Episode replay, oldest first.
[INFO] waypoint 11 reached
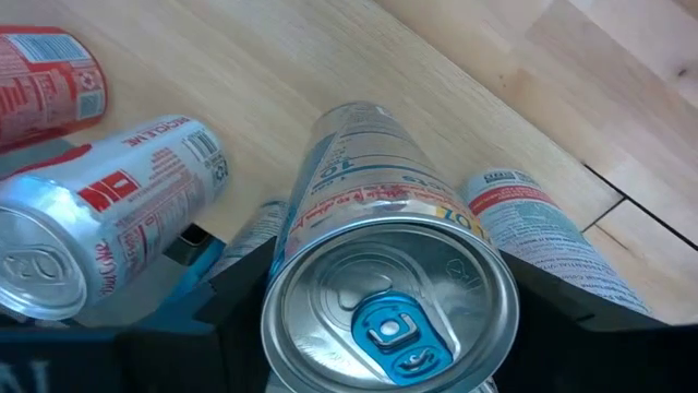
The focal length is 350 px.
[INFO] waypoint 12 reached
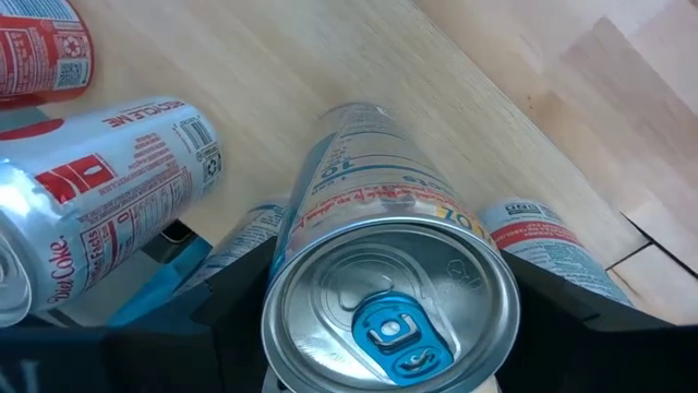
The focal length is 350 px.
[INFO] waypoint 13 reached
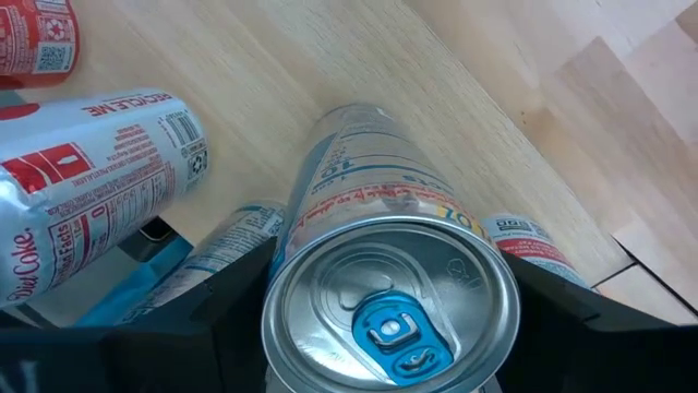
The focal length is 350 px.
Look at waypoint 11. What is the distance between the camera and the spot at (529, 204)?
6.9 inches
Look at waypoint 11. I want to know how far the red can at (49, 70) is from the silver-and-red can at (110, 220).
4.4 inches
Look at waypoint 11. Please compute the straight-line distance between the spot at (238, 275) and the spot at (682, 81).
11.8 inches
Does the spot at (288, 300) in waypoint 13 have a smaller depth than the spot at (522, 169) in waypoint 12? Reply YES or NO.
YES
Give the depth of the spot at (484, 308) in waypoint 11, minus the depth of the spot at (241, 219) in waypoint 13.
-5.0 inches
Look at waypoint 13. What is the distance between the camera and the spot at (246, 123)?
8.0 inches
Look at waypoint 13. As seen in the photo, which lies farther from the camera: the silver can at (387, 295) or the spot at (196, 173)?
the spot at (196, 173)
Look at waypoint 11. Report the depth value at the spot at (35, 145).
8.1 inches
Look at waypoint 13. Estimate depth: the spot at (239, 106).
7.9 inches
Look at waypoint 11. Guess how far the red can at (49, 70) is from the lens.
7.5 inches
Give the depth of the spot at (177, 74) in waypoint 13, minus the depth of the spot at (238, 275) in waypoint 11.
4.7 inches
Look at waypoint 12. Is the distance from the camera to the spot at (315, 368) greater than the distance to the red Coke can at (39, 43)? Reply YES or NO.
NO
